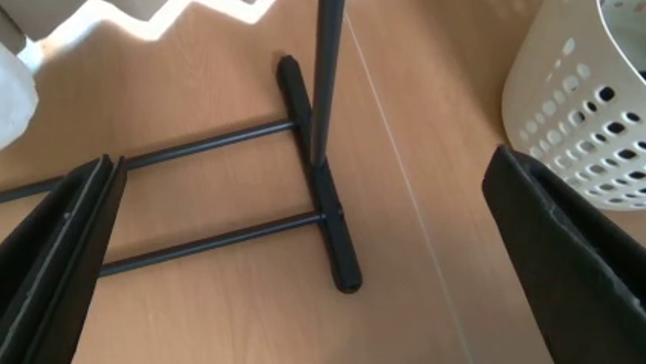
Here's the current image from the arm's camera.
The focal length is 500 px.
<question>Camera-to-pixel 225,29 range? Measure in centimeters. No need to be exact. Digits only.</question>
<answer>91</answer>
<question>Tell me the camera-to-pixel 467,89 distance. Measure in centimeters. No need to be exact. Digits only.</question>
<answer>89</answer>
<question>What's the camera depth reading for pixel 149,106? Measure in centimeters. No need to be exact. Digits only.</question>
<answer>85</answer>
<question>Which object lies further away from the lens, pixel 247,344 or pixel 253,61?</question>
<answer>pixel 253,61</answer>
